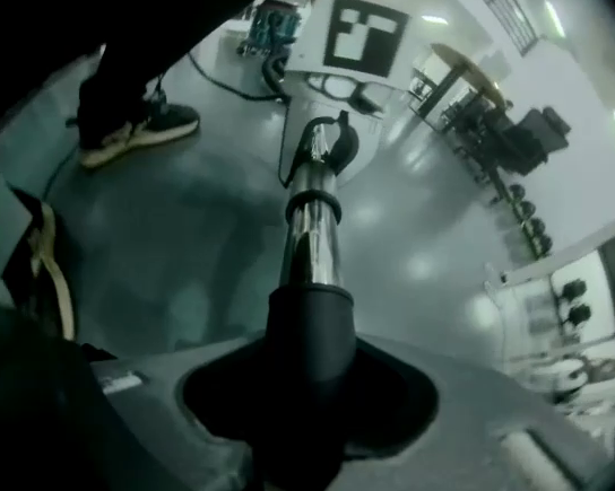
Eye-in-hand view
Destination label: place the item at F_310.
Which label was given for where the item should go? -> The item should go to F_310.
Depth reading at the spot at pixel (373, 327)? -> about 26.1 centimetres
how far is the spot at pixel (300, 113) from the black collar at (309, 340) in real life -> about 18.0 centimetres
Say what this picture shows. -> A wide-angle view looks along a shiny metal pole with black fittings over a smooth grey floor, with someone's shoes on the left.
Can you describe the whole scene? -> The photo shows an indoor room with a smooth, reflective floor, seen through a strongly curved wide-angle lens. A metal pole with black fittings runs up the middle towards a pale panel with a black and white square marker. Someone in dark clothing stands at the left, and dark furniture or equipment lines the right side near a white wall.
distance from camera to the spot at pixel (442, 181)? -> about 64.3 centimetres
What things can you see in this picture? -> I can see a shiny metal pole with black fittings, a black and white square marker, a person's shoes, a cable, a grey floor and some dark chairs or equipment in the background.
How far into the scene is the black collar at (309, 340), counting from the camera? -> about 7.9 centimetres
